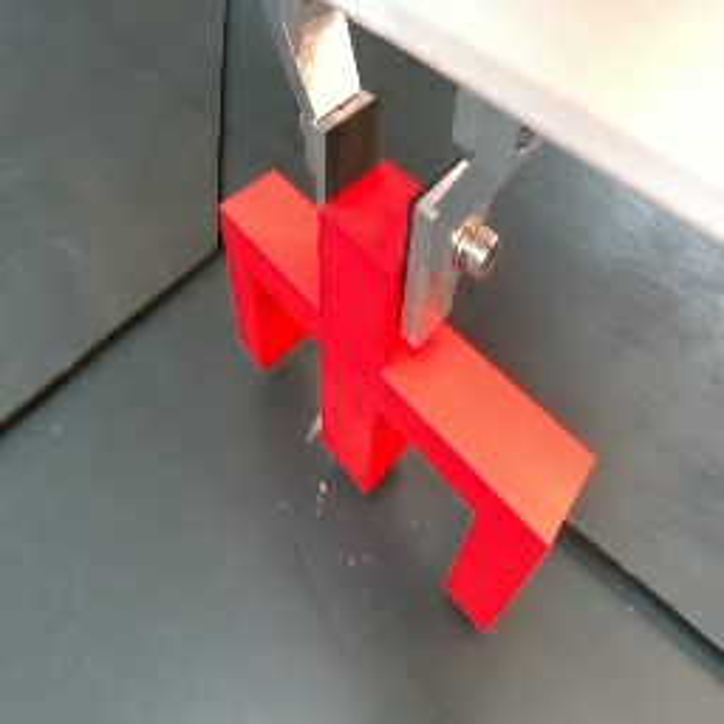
How far into the scene is the spot at pixel (46, 496), counting from the camera in inches? No need to be exact. Format: JSON
=> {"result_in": 8}
What depth does the camera see the spot at pixel (264, 513) at in inches? No need to be exact. Format: JSON
=> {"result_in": 8}
What's the range from the camera to the spot at pixel (527, 230) in inches? No need to be exact. Format: JSON
=> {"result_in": 8}
